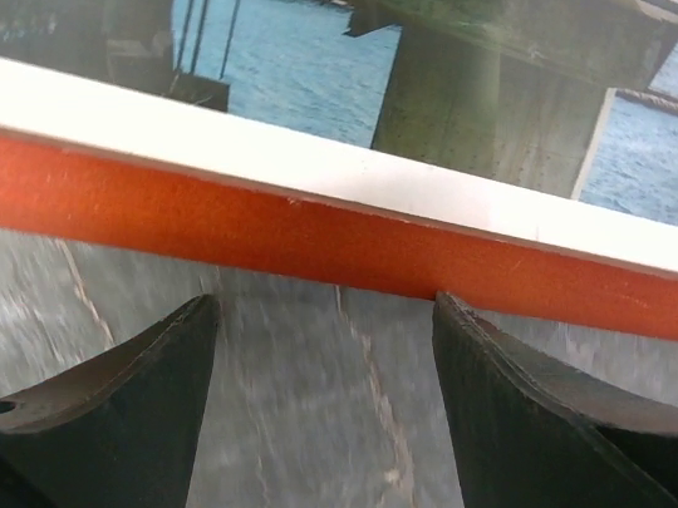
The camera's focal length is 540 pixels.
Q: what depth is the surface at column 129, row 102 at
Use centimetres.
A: 13.2
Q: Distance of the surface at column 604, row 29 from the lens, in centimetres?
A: 15.7
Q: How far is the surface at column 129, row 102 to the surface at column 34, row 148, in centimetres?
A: 2.5
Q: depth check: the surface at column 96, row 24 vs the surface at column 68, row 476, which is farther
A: surface at column 96, row 24
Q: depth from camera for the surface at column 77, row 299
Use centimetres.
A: 14.3
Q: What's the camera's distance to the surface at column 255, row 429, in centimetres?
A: 16.9
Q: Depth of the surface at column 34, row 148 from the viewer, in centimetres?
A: 12.8
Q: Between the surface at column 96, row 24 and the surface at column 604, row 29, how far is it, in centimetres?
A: 13.9
